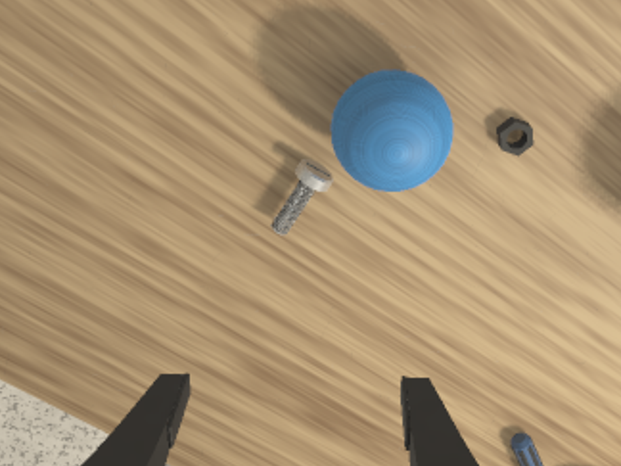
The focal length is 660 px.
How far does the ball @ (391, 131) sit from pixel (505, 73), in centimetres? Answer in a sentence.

A string stretched from pixel (505, 73) to the ball @ (391, 131) would measure 9.8 centimetres.

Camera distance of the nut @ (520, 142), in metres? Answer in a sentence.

The estimated depth of the nut @ (520, 142) from the camera is 0.385 metres.

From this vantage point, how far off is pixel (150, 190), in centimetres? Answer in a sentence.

Relative to the camera, pixel (150, 190) sits at a depth of 41.0 centimetres.

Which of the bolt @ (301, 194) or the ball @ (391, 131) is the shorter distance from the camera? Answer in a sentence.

Weighing the bolt @ (301, 194) against the ball @ (391, 131) for camera distance, the nearer is the ball.

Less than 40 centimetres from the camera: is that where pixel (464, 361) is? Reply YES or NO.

NO.

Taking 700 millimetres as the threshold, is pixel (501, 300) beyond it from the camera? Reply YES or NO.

NO.

